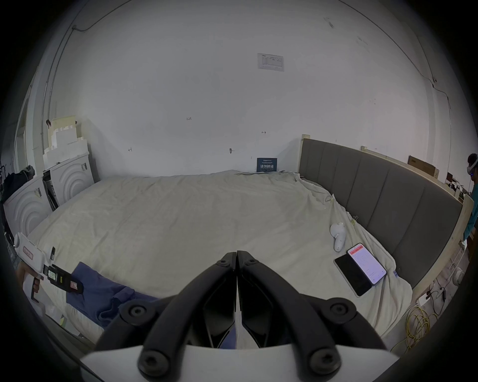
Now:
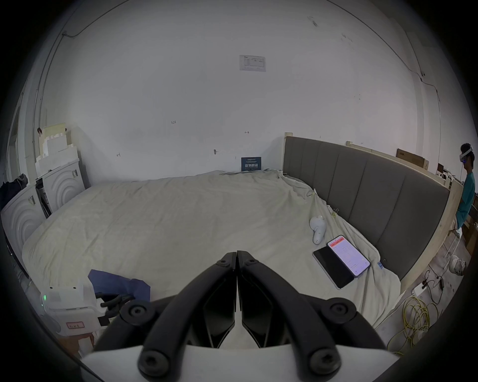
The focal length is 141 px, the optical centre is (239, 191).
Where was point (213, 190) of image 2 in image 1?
[230, 190]
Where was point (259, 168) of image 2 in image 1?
[275, 169]
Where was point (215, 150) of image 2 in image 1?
[231, 149]
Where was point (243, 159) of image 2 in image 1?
[258, 159]
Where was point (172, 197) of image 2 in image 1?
[186, 196]
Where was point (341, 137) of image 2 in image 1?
[356, 141]
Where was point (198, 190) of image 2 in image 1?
[214, 190]
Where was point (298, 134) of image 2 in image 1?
[315, 137]
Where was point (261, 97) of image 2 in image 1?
[279, 98]
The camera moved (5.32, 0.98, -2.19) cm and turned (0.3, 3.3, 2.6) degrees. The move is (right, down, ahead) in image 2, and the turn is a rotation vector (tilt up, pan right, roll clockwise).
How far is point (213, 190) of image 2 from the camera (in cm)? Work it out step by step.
Match in image 1: (230, 190)
Lens distortion: small
Corrected for the turn = (230, 190) rotated by (-0.3, -3.3, -2.6) degrees = (222, 191)
Disparity in x = 222 - 213 = 9 px, too small to triangulate
Depth ≈ 81.2 cm
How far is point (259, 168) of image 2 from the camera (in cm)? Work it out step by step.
Match in image 1: (275, 169)
Lens distortion: small
Corrected for the turn = (275, 169) rotated by (-0.3, -3.3, -2.6) degrees = (265, 169)
Disparity in x = 265 - 259 = 6 px, too small to triangulate
Depth ≈ 126.1 cm
